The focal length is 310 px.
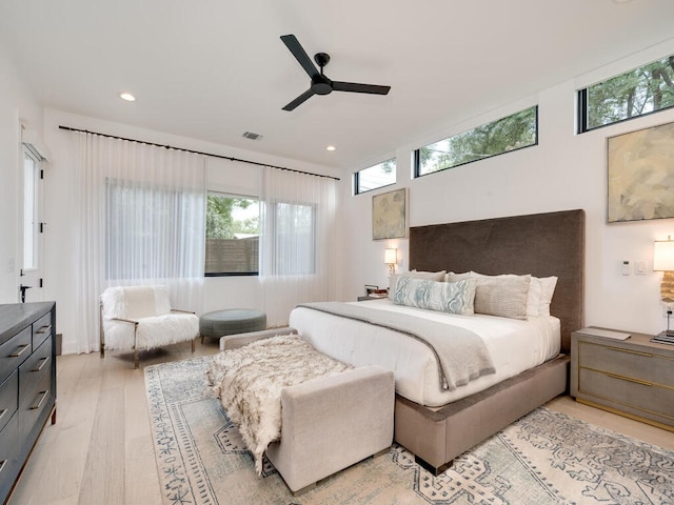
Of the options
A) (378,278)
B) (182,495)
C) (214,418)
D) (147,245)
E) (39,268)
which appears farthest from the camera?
(378,278)

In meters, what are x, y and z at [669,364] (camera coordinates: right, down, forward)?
(2.31, 0.78, 2.17)

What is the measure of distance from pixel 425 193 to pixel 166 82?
3.38 meters

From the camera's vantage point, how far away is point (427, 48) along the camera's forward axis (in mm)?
2596

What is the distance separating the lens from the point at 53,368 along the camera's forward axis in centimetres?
224

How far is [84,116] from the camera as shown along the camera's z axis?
12.7 ft

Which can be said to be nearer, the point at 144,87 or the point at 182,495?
the point at 182,495

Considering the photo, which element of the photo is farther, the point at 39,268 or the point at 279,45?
the point at 39,268

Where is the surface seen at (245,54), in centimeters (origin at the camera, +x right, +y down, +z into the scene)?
(-78, -170, 267)

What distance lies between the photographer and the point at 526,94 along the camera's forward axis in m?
3.32

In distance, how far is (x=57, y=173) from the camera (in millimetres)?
3754

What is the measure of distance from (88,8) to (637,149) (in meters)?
4.38

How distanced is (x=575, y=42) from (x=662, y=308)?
7.44 ft

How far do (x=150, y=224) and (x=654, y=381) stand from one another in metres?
5.34

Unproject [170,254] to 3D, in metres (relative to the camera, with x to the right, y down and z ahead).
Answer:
(-2.33, 0.02, 4.36)

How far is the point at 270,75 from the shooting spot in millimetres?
2969

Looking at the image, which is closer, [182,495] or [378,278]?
[182,495]

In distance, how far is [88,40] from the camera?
250 cm

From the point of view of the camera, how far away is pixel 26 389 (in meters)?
1.65

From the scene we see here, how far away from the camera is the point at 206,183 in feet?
15.5

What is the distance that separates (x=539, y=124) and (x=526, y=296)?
1.85m

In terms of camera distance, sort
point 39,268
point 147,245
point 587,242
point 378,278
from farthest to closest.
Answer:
point 378,278, point 147,245, point 39,268, point 587,242

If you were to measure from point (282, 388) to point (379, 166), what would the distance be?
4.42m
